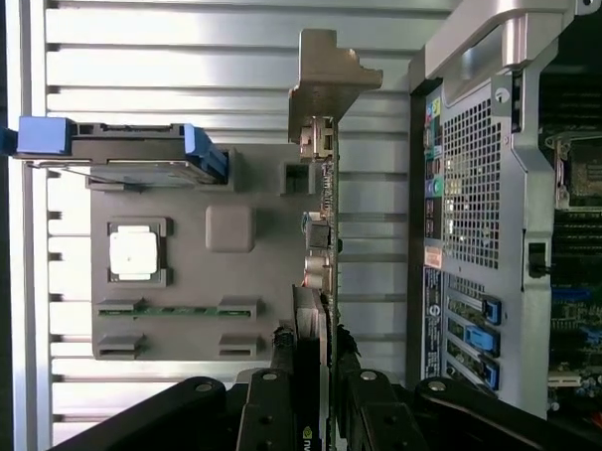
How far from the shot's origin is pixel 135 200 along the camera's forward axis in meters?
0.366

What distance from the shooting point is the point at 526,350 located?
0.221 m

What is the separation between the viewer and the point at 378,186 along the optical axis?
1.259 feet

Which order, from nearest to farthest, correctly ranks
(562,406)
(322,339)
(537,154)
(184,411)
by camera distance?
(184,411), (322,339), (537,154), (562,406)

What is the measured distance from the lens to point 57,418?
37.9cm

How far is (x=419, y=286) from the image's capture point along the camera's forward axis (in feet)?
1.219

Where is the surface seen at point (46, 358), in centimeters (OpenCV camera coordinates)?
(-25.0, 13.0, 37.5)

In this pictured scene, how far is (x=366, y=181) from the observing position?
1.258ft

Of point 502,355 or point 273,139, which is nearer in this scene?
point 502,355

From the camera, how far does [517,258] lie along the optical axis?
0.737 ft

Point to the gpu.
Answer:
[320,233]

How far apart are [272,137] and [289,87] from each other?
5.1cm

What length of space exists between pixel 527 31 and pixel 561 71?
0.191 m

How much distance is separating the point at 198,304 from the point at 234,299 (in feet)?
0.118

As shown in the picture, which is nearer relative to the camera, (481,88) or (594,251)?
(481,88)

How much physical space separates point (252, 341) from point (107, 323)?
14.1 centimetres

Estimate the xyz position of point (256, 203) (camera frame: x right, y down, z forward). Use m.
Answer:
(-0.042, -0.021, 0.373)

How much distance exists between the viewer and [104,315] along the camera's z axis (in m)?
0.344
